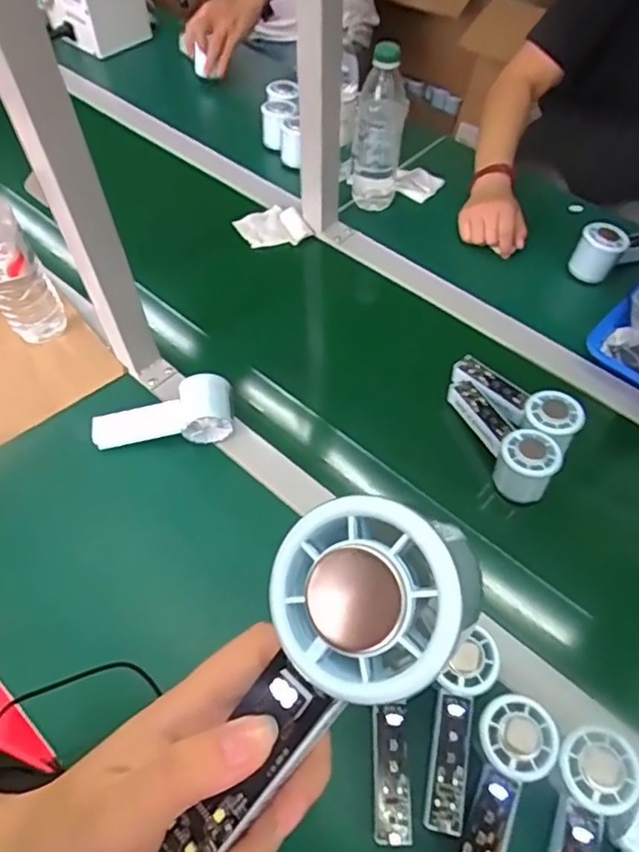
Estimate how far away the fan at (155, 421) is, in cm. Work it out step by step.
Endpoints: (91, 421), (232, 412)
Real size ≈ 15.2 cm
Apparent size = √((232 - 91)² + (421 - 412)²) = 141 px
Focal length ≈ 590 px
Distance = focal length · real size / apparent size = 590 · 15.2 / 141 = 63.6 cm
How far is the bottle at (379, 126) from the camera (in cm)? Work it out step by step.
Endpoints: (394, 41), (366, 211)
Real size ≈ 23.4 cm
Apparent size = √((394 - 366)² + (211 - 41)²) = 172 px
Distance = focal length · real size / apparent size = 590 · 23.4 / 172 = 80.3 cm
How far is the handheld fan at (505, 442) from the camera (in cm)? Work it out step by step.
Endpoints: (447, 390), (561, 467)
Real size ≈ 14.5 cm
Apparent size = √((561 - 447)² + (467 - 390)²) = 138 px
Distance = focal length · real size / apparent size = 590 · 14.5 / 138 = 62.0 cm
